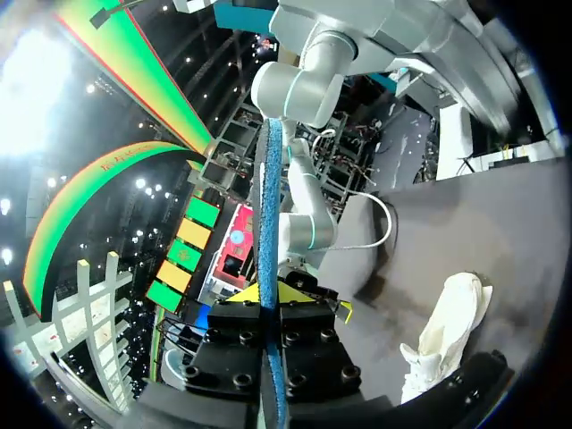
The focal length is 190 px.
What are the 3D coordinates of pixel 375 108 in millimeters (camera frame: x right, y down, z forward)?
(1942, -2114, 3016)

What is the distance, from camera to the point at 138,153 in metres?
3.725

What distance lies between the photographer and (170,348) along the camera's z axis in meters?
4.113

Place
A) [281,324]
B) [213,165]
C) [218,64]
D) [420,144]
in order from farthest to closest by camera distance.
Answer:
[218,64], [213,165], [420,144], [281,324]

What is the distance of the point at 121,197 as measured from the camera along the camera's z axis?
392.1cm

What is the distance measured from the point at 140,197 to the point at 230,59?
5.789 m

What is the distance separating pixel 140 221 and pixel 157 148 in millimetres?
2595

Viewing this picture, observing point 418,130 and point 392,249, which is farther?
point 418,130

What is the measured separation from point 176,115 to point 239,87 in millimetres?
3407

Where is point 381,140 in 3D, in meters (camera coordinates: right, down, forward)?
(1.526, -1.092, 2.388)

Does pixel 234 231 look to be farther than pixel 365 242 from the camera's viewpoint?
Yes

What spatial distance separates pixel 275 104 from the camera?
1.133 ft

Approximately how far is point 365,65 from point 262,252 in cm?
60.1

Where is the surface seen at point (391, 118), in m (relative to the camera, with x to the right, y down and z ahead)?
(1.701, -1.438, 2.220)

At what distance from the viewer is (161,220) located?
6319 millimetres

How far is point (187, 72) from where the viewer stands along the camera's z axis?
404.5 cm

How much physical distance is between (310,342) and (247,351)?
26mm

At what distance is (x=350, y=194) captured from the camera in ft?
8.108

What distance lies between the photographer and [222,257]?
6904mm

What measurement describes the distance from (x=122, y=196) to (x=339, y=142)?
5440 millimetres

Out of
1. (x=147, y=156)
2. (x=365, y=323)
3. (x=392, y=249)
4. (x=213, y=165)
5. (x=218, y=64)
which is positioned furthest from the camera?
(x=218, y=64)

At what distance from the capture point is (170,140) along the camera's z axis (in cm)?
502.3
